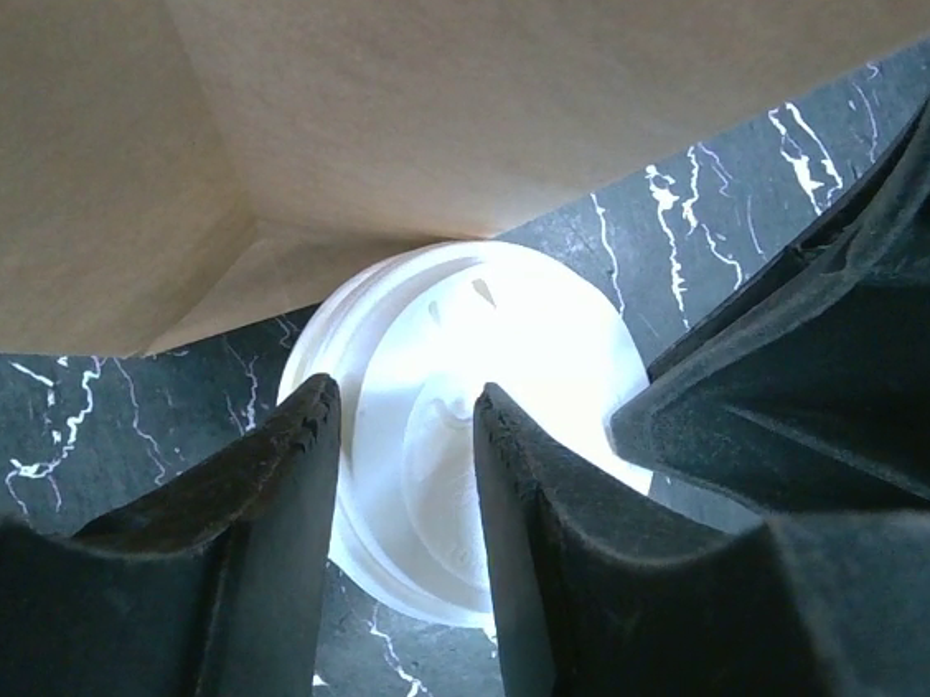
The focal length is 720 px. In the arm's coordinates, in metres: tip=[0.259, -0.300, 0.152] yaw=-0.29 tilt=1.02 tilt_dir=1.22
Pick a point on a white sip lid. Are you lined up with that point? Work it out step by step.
White sip lid: pixel (465, 313)
Going straight down, the gripper lands at: (402, 396)
Gap right in the picture ≈ 0.014 m
Gap up in the picture ≈ 0.019 m
Picture right, in the arm's axes = (cos(yaw), sin(yaw)) = (cos(-0.29), sin(-0.29)) = (0.958, -0.286)
Picture up, in the arm's axes = (-sin(yaw), cos(yaw)) = (0.286, 0.958)
Move = gap right × picture right + gap up × picture up = 0.014 × (0.958, -0.286) + 0.019 × (0.286, 0.958) = (0.019, 0.014) m
New position = tip + move = (0.259, -0.300) + (0.019, 0.014) = (0.278, -0.286) m
Distance to move = √(0.019² + 0.014²) = 0.024 m
Lined up (within 0.02 m)? 0.024 ≥ 0.02, so no
